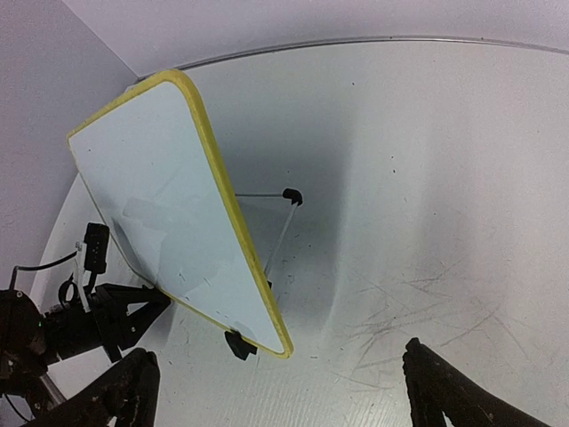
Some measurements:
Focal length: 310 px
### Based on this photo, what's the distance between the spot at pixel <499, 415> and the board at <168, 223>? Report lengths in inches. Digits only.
8.5

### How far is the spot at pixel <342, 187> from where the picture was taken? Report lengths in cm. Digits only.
33.5

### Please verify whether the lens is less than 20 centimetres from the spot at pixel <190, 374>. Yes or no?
no

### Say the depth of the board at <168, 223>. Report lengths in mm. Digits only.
214

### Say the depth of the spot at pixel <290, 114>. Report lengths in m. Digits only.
0.417

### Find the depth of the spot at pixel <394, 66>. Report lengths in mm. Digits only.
378

